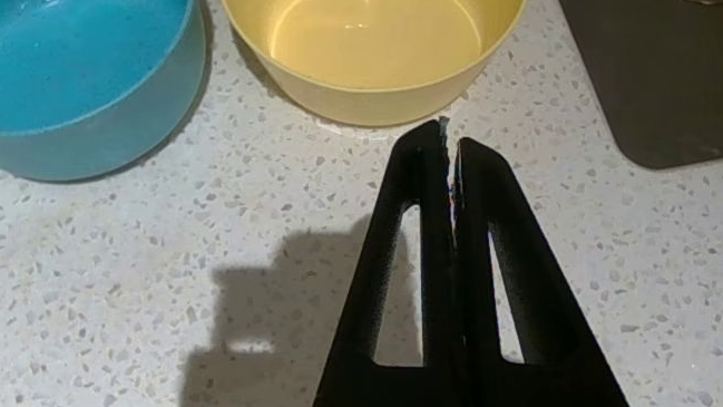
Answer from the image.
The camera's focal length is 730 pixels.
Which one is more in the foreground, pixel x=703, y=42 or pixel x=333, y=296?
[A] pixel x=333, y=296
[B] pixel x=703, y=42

[A] pixel x=333, y=296

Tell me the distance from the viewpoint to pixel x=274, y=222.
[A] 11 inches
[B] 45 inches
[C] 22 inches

[A] 11 inches

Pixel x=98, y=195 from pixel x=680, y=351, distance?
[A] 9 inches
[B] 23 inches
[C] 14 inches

[A] 9 inches

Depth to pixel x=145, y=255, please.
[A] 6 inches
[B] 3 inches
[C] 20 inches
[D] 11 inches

[D] 11 inches

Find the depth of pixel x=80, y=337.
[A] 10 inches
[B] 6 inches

[A] 10 inches

